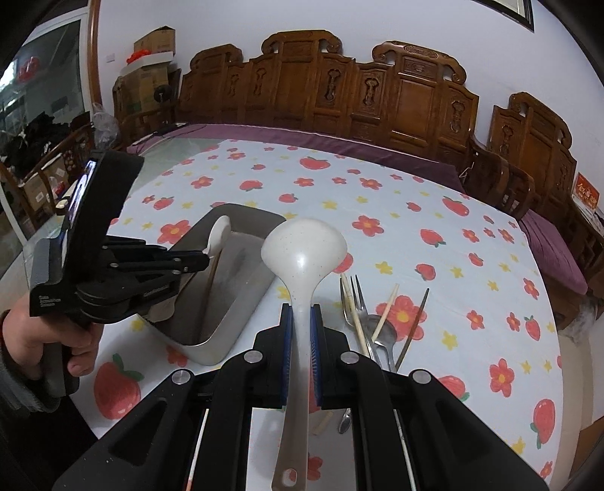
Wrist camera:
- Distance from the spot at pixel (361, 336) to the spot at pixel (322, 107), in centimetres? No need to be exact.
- About 131 centimetres.
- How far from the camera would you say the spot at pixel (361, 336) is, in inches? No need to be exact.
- About 9 inches.
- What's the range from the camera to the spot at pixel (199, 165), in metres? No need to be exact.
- About 0.59 metres.
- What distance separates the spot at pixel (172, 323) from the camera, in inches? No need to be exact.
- About 10 inches.
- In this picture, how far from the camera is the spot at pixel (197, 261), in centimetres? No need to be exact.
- About 20 centimetres.
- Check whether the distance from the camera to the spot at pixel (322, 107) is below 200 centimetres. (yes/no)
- Yes.
